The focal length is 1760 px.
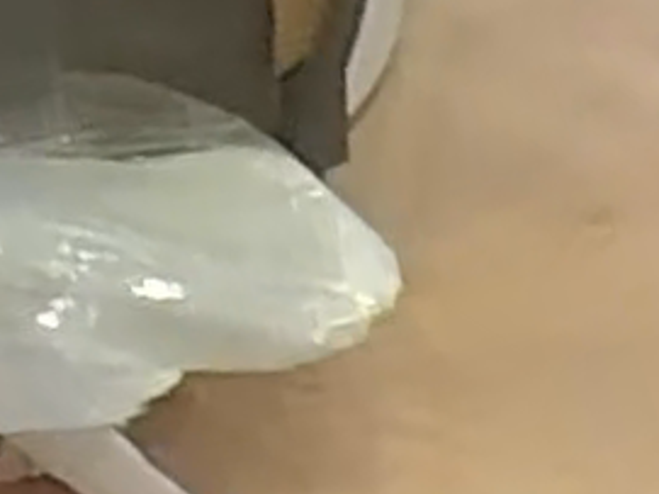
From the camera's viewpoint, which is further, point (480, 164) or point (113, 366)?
point (480, 164)

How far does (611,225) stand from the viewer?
764 millimetres

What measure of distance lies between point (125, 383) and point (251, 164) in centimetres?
11.3

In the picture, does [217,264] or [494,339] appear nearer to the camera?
[217,264]

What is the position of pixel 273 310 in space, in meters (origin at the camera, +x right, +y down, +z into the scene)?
(-0.020, 0.023, 0.628)

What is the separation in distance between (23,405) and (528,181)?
27.2 centimetres

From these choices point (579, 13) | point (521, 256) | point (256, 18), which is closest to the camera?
point (256, 18)

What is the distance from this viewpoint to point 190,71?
2.215 ft

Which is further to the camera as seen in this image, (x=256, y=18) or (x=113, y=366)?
(x=256, y=18)

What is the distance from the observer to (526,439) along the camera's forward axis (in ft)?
2.276

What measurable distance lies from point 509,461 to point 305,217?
12.5 cm

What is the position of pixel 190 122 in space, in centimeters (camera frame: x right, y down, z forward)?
(-5.4, -4.8, 68.6)

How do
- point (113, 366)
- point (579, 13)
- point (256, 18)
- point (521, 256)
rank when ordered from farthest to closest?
point (579, 13)
point (521, 256)
point (256, 18)
point (113, 366)

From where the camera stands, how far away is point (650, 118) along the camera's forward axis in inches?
32.08

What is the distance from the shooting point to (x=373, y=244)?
0.651 metres

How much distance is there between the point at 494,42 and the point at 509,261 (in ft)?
0.429

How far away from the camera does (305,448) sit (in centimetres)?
68.5

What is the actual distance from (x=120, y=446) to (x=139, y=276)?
6.0 cm

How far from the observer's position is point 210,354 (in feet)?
2.026

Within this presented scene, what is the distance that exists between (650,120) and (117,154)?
0.267 m

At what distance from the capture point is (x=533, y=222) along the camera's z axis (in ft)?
2.514

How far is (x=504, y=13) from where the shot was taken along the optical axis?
84.3 cm

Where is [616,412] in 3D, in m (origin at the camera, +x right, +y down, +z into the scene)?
(0.114, 0.066, 0.706)
